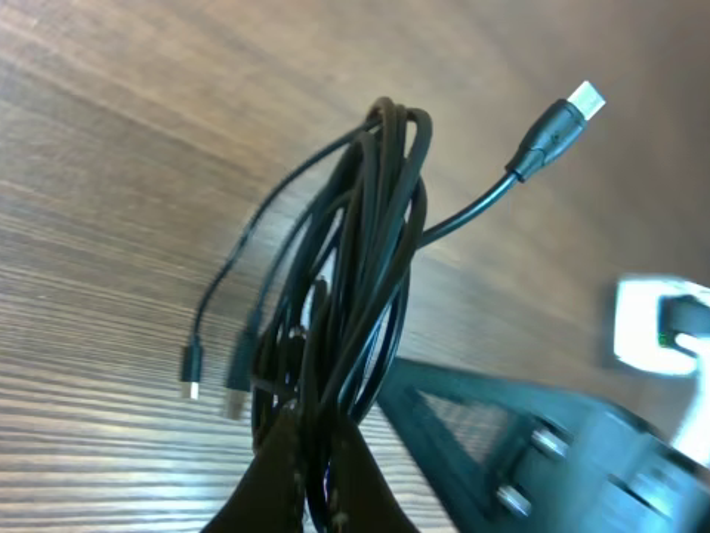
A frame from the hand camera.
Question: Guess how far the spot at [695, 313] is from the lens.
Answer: 186mm

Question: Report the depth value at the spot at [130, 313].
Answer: 230mm

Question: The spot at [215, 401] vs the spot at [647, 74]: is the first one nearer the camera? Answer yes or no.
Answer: yes

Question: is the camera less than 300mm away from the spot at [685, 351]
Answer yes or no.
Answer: yes

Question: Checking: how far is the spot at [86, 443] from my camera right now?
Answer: 231mm

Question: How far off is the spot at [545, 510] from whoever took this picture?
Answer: 149mm

